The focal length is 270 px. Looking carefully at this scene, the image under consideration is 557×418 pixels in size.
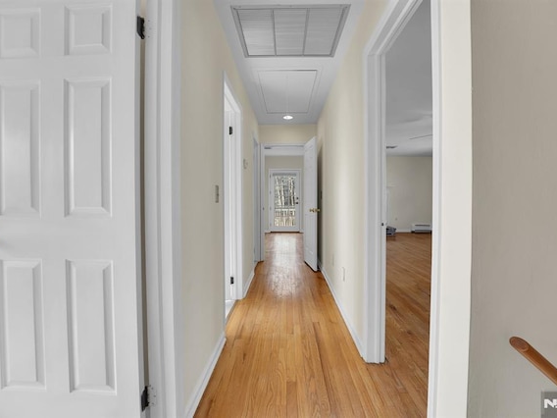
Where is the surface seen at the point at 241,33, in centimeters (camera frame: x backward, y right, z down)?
(-222, -30, -144)

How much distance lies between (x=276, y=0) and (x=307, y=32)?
44 cm

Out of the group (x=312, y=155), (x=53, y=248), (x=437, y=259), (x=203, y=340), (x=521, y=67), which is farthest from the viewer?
(x=312, y=155)

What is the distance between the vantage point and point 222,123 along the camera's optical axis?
216cm

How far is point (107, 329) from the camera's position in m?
1.19

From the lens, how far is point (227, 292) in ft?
9.74

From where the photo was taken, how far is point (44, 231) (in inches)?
46.9

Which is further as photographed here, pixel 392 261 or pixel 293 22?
pixel 392 261

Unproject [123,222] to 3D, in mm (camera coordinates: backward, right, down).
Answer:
(-1158, -652, 56)

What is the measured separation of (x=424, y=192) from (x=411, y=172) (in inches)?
33.2

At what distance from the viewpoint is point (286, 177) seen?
907 cm

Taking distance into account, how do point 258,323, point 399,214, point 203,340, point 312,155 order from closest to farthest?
point 203,340
point 258,323
point 312,155
point 399,214

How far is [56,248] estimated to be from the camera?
1.19 m

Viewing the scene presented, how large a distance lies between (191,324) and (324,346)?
1080 mm

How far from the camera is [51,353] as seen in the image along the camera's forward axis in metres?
1.20

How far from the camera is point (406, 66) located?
2.84 m

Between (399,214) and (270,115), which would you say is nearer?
(270,115)

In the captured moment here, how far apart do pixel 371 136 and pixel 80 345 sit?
6.35ft

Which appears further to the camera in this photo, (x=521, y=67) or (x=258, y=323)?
(x=258, y=323)

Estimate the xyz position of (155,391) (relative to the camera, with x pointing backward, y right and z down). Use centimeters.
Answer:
(-122, -55, 82)

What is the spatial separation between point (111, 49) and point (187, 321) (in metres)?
1.30

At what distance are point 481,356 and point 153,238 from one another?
4.15 feet

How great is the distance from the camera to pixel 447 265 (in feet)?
3.03
